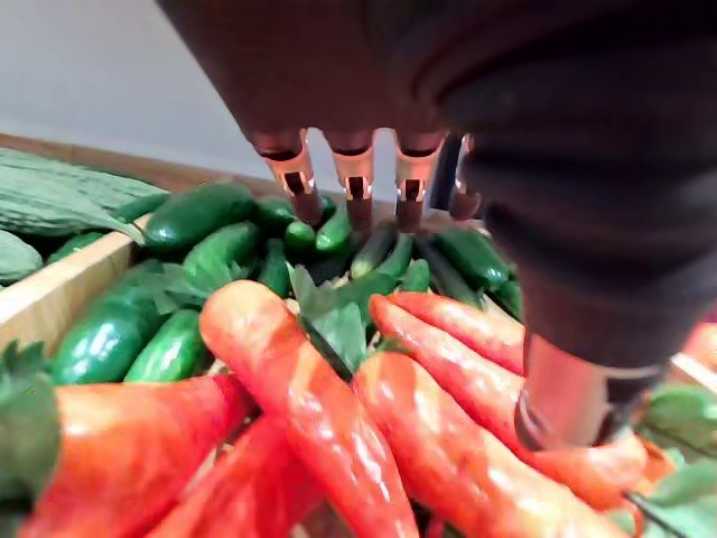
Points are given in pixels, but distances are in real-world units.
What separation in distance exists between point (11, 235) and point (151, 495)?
222 mm

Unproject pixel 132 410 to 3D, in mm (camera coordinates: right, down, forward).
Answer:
(-65, 36, 93)

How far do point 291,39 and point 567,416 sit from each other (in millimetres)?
95

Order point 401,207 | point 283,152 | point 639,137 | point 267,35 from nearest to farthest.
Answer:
point 639,137 < point 267,35 < point 283,152 < point 401,207

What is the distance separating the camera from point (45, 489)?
0.07m

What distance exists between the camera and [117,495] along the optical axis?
8.4cm

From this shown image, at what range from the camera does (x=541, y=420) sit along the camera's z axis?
0.08 metres

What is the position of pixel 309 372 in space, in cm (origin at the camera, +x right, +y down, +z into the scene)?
(-1.9, 3.1, 11.3)

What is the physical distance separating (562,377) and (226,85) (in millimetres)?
95

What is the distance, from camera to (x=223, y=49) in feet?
0.22

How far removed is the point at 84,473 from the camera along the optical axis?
79 millimetres

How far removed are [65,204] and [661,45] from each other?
32.0cm

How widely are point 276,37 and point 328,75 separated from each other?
0.01m

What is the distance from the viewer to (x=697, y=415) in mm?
162

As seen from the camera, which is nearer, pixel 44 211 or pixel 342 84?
pixel 342 84

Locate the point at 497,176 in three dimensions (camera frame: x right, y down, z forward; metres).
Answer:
(0.022, -0.018, 0.058)

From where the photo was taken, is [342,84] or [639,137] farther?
[342,84]

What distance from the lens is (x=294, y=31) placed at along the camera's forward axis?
6.1 centimetres

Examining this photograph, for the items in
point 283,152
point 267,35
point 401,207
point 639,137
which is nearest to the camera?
point 639,137

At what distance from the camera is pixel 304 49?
0.07 meters

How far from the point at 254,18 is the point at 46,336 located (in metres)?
0.21

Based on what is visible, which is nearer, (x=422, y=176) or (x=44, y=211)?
(x=422, y=176)

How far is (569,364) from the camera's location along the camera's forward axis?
0.07 m
